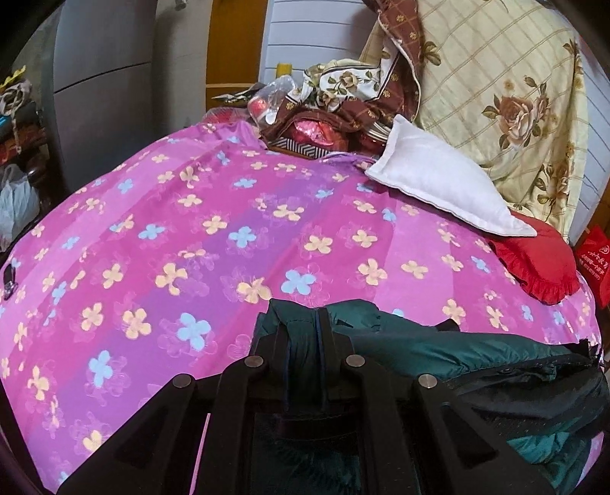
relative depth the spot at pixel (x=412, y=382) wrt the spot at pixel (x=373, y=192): -39 centimeters
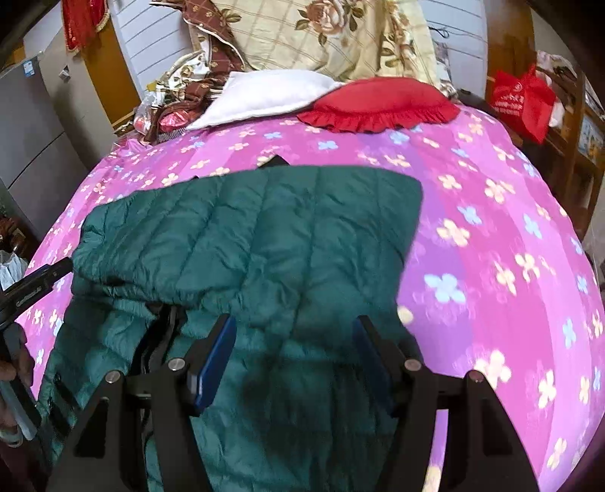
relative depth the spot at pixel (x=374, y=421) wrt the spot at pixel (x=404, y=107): -28 centimeters
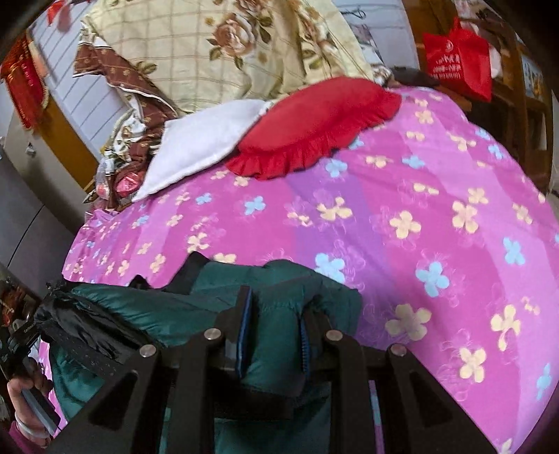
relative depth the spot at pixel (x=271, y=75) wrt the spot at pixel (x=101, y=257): 10 centimeters
